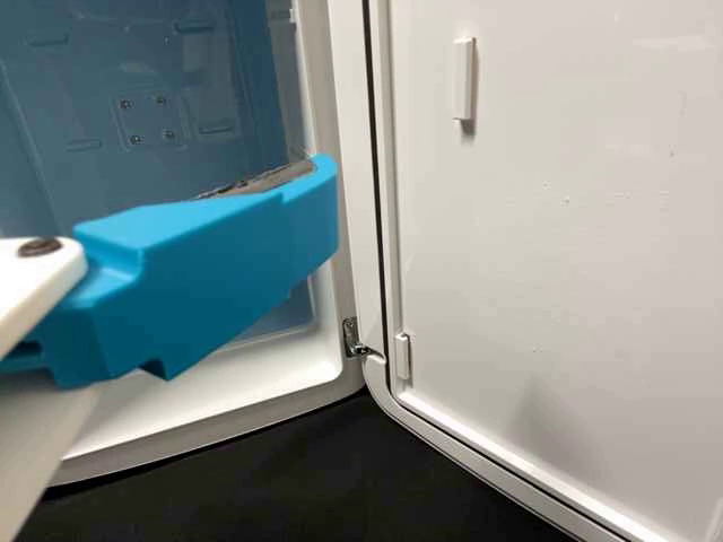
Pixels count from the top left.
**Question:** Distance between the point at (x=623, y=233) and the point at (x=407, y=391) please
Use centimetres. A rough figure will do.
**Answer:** ~19 cm

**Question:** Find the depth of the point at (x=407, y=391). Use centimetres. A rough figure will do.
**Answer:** Somewhere near 35 cm.

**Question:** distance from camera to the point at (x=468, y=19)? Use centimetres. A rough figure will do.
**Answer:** It's 22 cm away.

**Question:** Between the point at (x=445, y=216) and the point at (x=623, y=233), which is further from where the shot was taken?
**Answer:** The farther one is the point at (x=445, y=216).

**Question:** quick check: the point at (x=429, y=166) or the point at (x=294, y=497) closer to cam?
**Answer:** the point at (x=429, y=166)

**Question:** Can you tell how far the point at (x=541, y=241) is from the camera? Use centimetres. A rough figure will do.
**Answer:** About 23 cm from the camera.

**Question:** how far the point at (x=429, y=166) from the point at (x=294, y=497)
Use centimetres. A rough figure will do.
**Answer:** My estimate is 23 cm.

